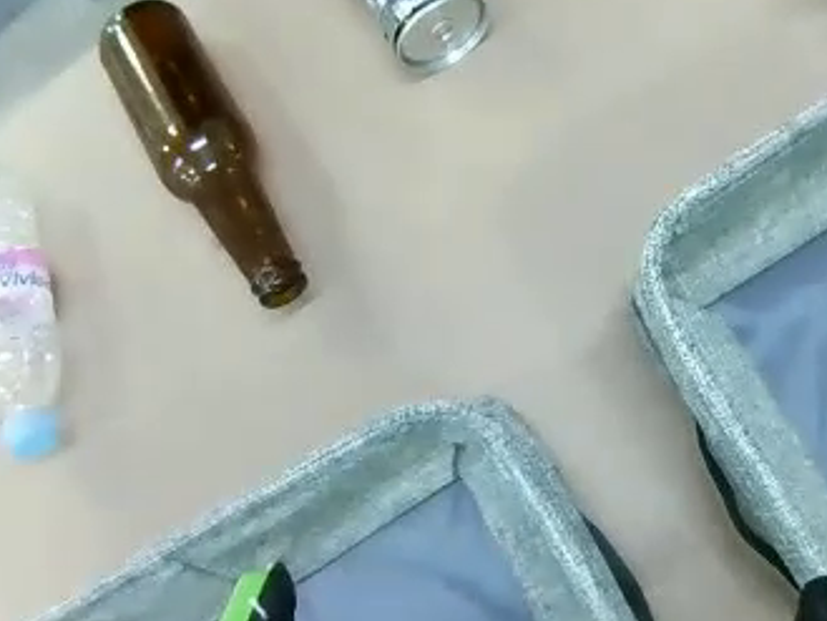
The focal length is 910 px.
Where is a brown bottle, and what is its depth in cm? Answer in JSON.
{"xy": [202, 152], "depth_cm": 42.6}
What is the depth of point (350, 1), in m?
0.472
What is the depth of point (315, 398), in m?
0.444
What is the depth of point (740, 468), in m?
0.310
